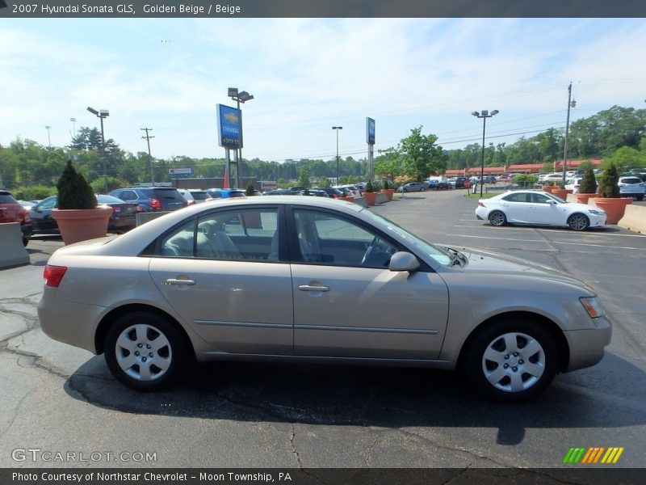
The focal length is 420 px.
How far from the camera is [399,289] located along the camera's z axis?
3.16 metres

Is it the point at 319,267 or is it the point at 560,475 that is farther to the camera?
the point at 319,267

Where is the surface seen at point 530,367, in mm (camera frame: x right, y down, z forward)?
(1592, 959, 3223)

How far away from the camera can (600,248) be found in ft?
36.3

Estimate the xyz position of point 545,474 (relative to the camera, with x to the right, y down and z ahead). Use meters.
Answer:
(1.34, 1.39, 2.52)

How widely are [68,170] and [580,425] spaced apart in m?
10.1

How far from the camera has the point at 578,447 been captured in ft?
9.07

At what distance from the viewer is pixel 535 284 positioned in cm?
321

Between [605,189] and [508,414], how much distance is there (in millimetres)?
17103

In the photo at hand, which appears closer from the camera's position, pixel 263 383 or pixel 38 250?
pixel 263 383

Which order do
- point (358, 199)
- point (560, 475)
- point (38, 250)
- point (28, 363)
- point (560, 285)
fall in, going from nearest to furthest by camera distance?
point (560, 475) < point (560, 285) < point (28, 363) < point (38, 250) < point (358, 199)

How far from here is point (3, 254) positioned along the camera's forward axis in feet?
28.0

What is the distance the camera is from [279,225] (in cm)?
345

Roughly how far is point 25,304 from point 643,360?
7.53m

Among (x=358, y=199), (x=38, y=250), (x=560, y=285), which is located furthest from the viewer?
(x=358, y=199)

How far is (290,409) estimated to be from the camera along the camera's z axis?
322 cm

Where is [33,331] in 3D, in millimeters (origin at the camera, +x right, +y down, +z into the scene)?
(-3360, 1026, 4867)

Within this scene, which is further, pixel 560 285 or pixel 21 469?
pixel 560 285

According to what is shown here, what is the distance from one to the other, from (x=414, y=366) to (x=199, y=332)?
68.3 inches

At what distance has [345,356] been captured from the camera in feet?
10.8

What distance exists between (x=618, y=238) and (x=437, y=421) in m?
12.9

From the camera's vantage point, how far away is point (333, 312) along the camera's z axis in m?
3.19

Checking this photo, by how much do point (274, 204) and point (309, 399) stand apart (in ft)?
5.29
